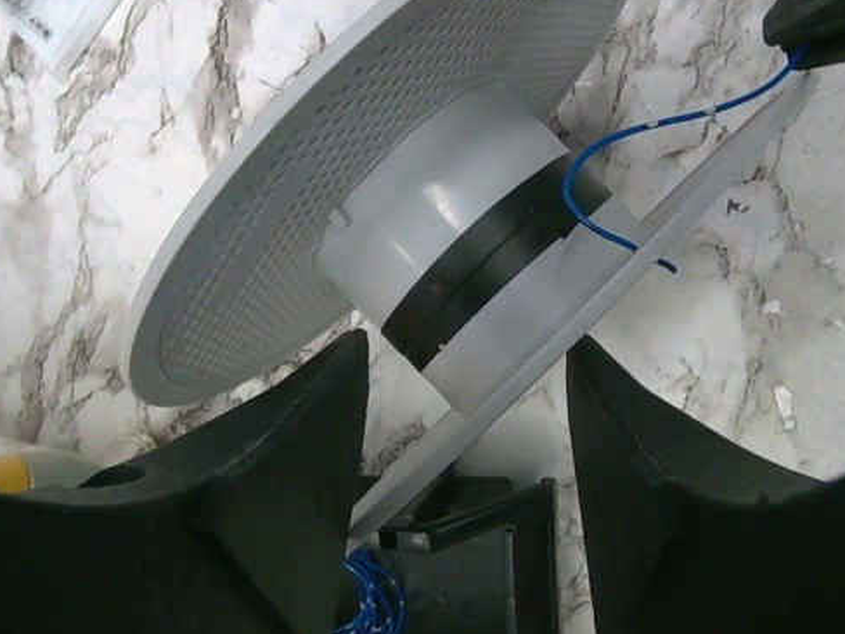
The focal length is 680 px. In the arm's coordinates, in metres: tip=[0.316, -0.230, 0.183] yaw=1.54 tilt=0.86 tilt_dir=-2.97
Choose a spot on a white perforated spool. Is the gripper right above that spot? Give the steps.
White perforated spool: pixel (516, 7)
Going straight down, the gripper lands at: (485, 337)
Error right in the picture ~ 0.009 m
Error up in the picture ~ 0.078 m
Picture right, in the arm's axes = (cos(yaw), sin(yaw)) = (cos(1.54), sin(1.54)) = (0.031, 1.000)
Picture up, in the arm's axes = (-sin(yaw), cos(yaw)) = (-1.000, 0.031)
Move = error right * picture right + error up * picture up = 0.009 * (0.031, 1.000) + 0.078 * (-1.000, 0.031) = (-0.078, 0.011) m
New position = tip + move = (0.316, -0.230) + (-0.078, 0.011) = (0.238, -0.219) m
Length of the move = sqrt((-0.078)**2 + 0.011**2) = 0.079 m
Lined up (within 0.02 m)? 0.079 >= 0.02, so no
